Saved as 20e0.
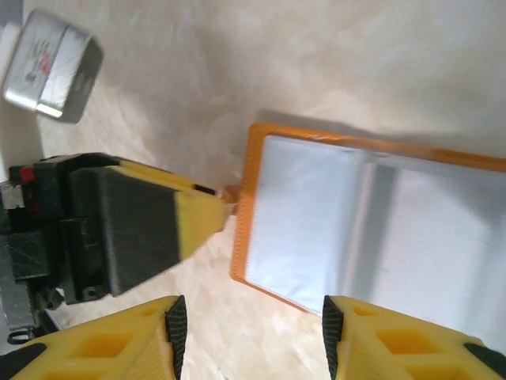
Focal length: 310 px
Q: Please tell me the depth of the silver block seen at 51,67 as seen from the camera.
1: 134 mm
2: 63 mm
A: 1
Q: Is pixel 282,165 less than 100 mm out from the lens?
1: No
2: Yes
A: 1
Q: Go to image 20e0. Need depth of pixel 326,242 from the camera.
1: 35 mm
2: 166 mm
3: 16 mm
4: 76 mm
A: 2
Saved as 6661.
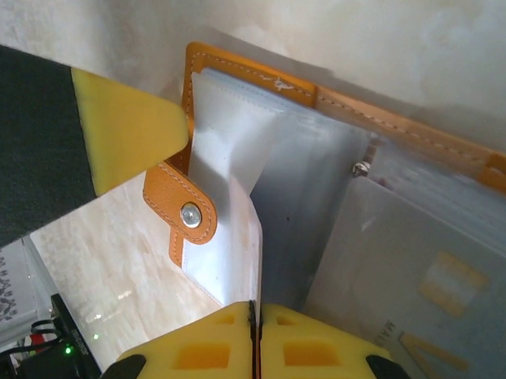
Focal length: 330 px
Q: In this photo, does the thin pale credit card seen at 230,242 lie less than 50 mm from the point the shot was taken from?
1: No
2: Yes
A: 1
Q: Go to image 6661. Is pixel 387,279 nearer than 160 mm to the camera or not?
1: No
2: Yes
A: 2
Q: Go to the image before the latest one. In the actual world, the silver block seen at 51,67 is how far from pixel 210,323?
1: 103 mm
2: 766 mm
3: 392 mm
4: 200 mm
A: 4
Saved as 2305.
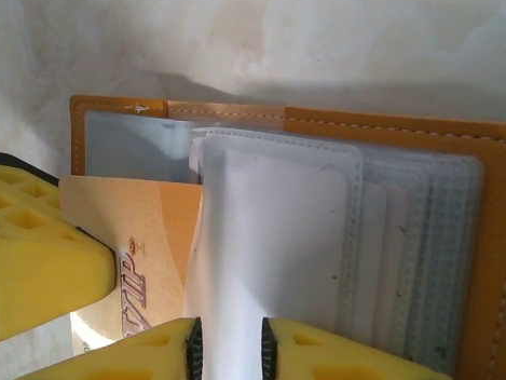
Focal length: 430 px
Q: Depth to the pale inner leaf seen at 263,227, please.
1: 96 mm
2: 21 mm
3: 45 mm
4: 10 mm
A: 1
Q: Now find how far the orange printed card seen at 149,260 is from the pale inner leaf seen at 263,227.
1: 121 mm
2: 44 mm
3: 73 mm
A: 2
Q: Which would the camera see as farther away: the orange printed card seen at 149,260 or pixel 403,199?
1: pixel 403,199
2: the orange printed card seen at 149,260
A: 2
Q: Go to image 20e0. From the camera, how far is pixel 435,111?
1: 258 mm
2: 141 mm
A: 2
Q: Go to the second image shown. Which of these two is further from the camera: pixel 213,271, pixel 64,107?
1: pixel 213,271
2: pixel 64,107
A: 1
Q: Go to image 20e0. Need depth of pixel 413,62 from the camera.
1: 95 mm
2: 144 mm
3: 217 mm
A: 2
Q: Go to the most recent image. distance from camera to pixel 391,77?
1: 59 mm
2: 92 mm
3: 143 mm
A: 2
